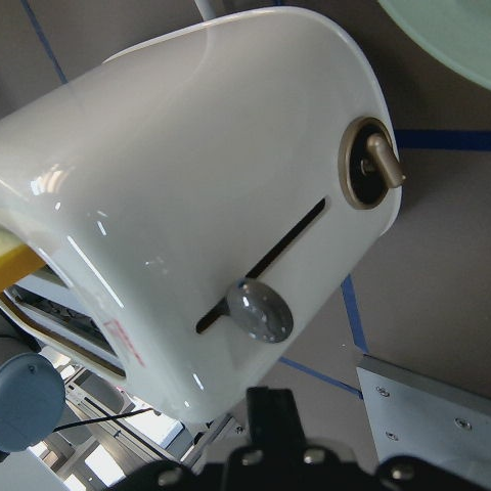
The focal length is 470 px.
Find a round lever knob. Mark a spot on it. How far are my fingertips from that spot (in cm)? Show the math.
Where the fingertips would meet: pixel (270, 420), depth ≈ 16.0 cm
Round lever knob: pixel (258, 309), depth ≈ 14.0 cm
Forward = object depth − fingertip depth = 14.0 − 16.0 = -2.0 cm
Right of the fingertips ≈ -0.5 cm
Down from the fingertips ≈ -4.0 cm
Straight-line distance = √(forward² + right² + down²) = √((-2.0)² + (-0.5)² + (-4.0)²) = 4.5 cm
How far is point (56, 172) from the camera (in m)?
0.147
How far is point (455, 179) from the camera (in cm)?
22.8
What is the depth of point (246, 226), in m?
0.162
